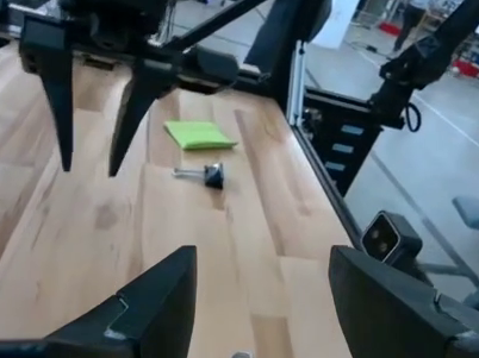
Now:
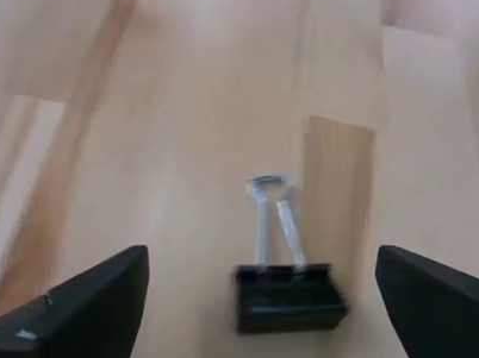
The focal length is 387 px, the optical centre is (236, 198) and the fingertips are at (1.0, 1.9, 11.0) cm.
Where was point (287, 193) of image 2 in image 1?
out of view
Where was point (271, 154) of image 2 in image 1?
[237, 338]
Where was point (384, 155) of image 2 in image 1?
[295, 332]
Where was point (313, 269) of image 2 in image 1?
out of view
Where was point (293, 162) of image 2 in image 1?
[250, 343]
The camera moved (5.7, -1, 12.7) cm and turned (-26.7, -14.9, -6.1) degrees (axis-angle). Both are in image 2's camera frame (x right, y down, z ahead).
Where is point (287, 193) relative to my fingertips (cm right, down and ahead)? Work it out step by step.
Match in image 1: out of view, so can't triangulate
Depth ≈ 15.2 cm
Right of the camera = (x - centre x) * depth / focal length = (287 - 236) * 15.2 / 387 = 2.0 cm
Down from the camera = (y - centre y) * depth / focal length = (193 - 198) * 15.2 / 387 = -0.2 cm
Offset = (right, down, depth) - fingertips = (2.0, -0.2, 15.2) - (1.0, 1.9, 11.0) = (1.0, -2.1, 4.2) cm
Is that point where the fingertips would close? no
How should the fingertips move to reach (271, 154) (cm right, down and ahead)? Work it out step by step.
Match in image 1: (237, 338)
Lens distortion: small
With the camera's turn undone = (237, 338) rotated by (26.7, 14.9, 6.1) degrees = (334, 157)
Disparity in x = 334 - 271 = 63 px
Pixels from centre = 334 - 236 = 98 px
Depth = (focal length * move right - pixels from centre * move ahead) / disparity = (387 * 5.7 - 98 * 12.7) / 63 = (2205.9 - 1244.6) / 63 = 961.3 / 63 = 15.3 cm
Right of the camera = (x - centre x) * depth / focal length = (271 - 236) * 15.3 / 387 = 1.4 cm
Down from the camera = (y - centre y) * depth / focal length = (154 - 198) * 15.3 / 387 = -1.7 cm
Offset = (right, down, depth) - fingertips = (1.4, -1.7, 15.3) - (1.0, 1.9, 11.0) = (0.4, -3.6, 4.3) cm
Is that point where the fingertips would close? no
